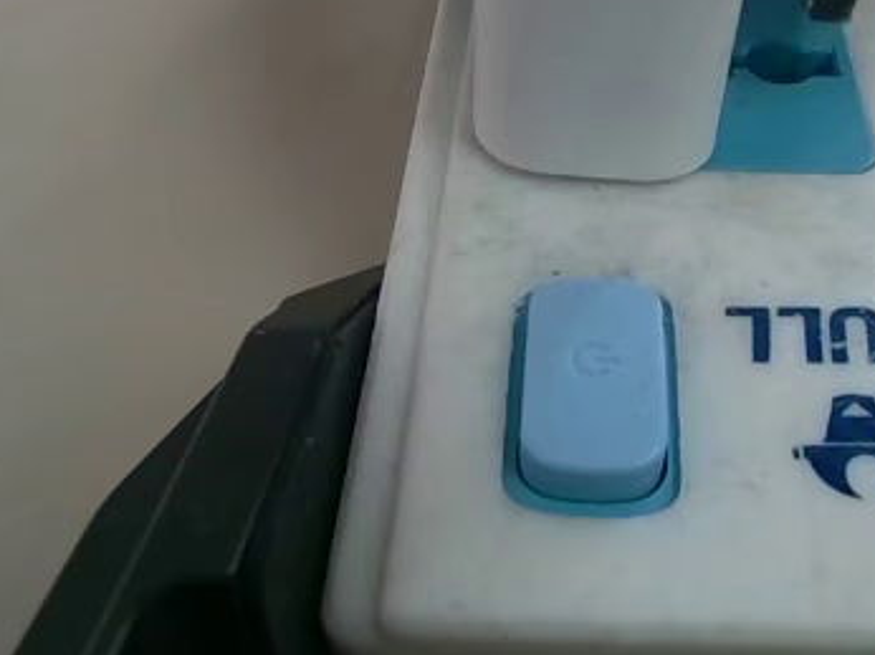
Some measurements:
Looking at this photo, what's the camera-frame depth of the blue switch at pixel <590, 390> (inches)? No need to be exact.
3 in

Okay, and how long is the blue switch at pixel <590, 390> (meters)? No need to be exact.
0.02 m

